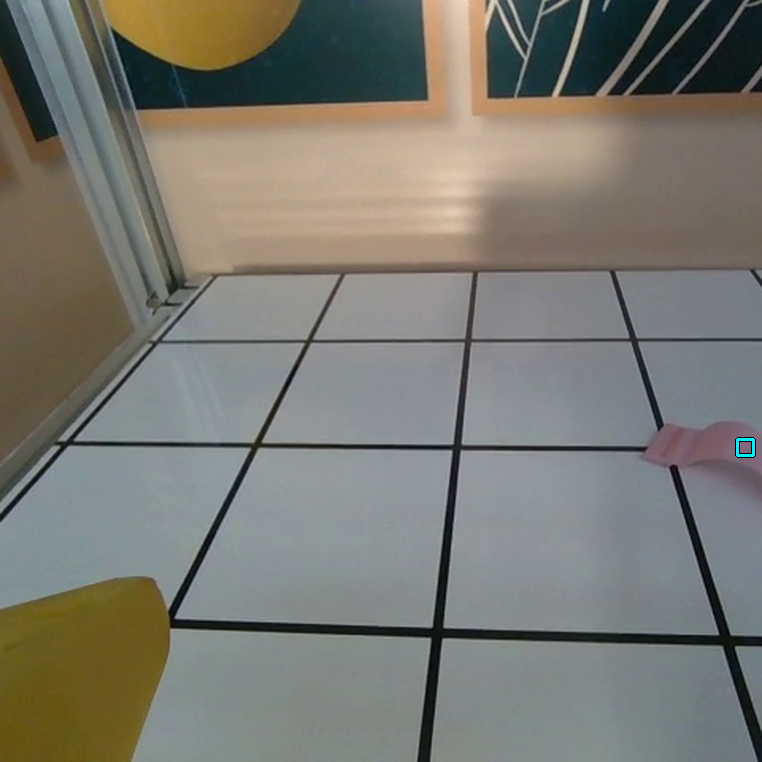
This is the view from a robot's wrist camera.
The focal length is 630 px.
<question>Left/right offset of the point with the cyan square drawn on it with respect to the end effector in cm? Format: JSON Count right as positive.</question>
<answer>{"right_cm": 12}</answer>
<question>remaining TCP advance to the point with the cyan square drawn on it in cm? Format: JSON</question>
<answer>{"result_cm": 16}</answer>
